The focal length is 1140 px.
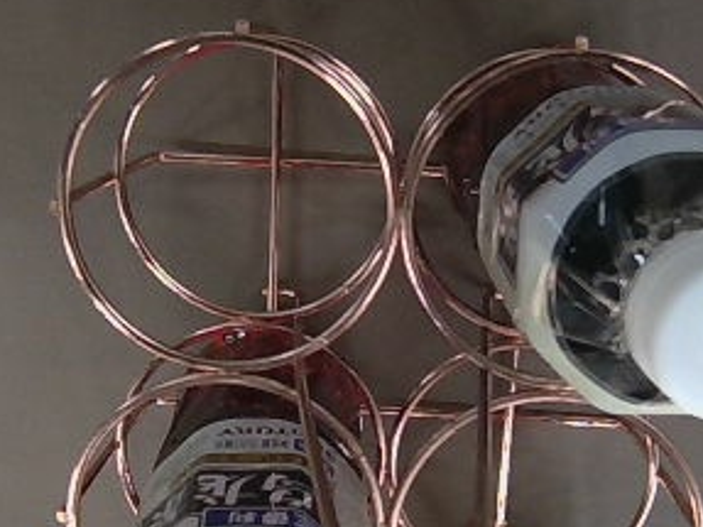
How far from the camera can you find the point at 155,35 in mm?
404

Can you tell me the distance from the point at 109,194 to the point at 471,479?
0.557ft

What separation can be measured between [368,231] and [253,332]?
55 millimetres

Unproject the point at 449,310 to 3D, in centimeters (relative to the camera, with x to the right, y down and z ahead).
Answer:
(3.5, 1.7, 41.1)

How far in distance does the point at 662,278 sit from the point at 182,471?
0.497 feet

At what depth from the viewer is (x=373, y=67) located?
39.8 cm

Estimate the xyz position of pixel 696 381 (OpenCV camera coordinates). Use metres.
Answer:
(0.059, 0.020, 0.192)

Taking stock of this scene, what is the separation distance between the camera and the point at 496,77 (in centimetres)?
38.2

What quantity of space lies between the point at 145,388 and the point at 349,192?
106mm

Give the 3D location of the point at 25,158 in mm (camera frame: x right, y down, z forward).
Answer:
(-117, -38, 417)

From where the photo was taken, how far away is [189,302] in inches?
16.19

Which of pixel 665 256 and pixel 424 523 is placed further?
pixel 424 523

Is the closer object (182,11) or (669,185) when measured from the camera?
(669,185)

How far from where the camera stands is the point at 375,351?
0.42m

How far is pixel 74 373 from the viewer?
0.43 metres

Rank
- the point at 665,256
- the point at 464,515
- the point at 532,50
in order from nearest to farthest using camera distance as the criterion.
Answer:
the point at 665,256
the point at 532,50
the point at 464,515

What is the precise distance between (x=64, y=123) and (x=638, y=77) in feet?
0.66

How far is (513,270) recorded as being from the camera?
26.3cm

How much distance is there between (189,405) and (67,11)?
14.6 cm

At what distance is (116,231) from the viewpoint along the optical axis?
16.49 inches

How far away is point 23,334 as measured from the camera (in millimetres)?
430

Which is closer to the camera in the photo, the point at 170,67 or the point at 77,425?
the point at 170,67

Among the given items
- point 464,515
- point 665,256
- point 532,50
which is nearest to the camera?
point 665,256
